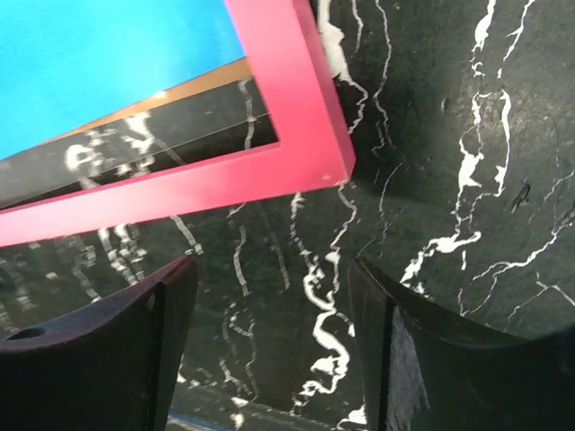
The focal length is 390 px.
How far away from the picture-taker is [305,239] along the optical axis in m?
0.204

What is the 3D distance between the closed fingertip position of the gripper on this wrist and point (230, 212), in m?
0.066

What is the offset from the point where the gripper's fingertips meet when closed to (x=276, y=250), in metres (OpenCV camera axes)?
(0.000, 0.000, 0.065)

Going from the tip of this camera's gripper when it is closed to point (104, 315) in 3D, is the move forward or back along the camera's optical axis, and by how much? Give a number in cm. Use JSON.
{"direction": "back", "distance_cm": 6.2}

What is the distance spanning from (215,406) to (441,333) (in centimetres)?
32.3

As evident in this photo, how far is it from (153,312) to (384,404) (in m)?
0.061

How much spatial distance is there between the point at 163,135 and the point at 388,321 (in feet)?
0.482

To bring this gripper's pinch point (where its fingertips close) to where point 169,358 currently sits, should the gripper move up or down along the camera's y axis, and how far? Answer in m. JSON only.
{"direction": "down", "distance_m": 0.022}

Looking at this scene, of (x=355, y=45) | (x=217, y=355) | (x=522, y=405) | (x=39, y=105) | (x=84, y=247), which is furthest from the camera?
(x=217, y=355)

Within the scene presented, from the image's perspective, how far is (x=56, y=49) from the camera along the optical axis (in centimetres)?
17.6

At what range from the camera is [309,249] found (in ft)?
0.678

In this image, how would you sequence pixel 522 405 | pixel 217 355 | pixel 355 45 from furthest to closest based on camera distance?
pixel 217 355 → pixel 355 45 → pixel 522 405

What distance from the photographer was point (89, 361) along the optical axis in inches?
2.64

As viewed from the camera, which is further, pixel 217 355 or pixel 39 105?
pixel 217 355

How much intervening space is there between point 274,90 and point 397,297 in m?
0.082

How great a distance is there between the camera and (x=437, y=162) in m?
0.161

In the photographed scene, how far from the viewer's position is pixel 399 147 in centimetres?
16.2

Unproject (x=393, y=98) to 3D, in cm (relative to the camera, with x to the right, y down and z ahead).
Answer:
(4.1, -4.6, 15.1)

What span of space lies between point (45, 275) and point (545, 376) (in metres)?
0.330

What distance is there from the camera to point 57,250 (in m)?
0.271

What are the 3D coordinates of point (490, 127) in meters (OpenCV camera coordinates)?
(0.078, -0.033, 0.147)

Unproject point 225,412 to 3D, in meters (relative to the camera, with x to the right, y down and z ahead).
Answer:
(-0.056, 0.177, 0.347)

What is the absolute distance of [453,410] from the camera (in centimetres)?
5.9

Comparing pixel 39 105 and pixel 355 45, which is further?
pixel 39 105

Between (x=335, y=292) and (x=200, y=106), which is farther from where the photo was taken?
(x=335, y=292)

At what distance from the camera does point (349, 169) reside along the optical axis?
0.493 feet

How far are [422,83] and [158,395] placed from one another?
0.136 meters
